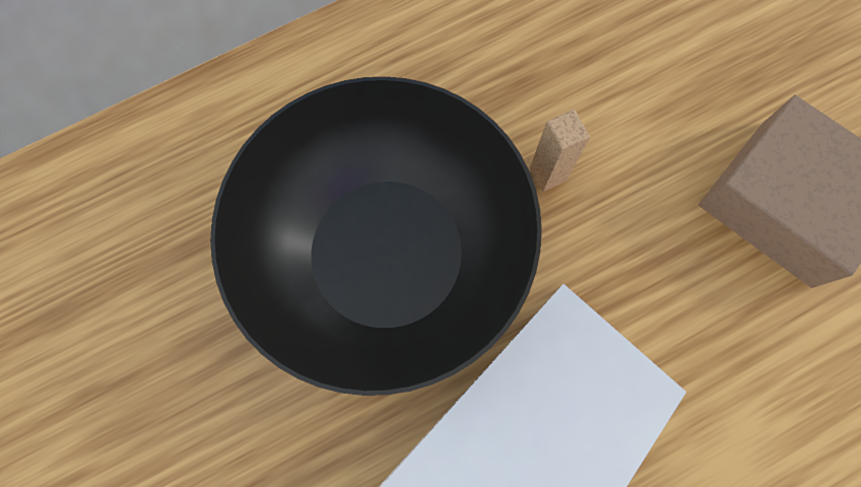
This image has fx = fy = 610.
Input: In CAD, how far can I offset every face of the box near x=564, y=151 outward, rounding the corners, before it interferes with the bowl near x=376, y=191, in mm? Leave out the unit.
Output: 16
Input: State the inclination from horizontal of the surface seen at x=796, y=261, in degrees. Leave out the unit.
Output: 90
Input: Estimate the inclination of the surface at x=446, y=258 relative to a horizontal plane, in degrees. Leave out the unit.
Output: 0
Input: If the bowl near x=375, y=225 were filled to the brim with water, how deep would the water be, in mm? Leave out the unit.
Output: 51
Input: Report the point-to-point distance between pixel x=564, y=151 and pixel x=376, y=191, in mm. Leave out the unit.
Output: 104
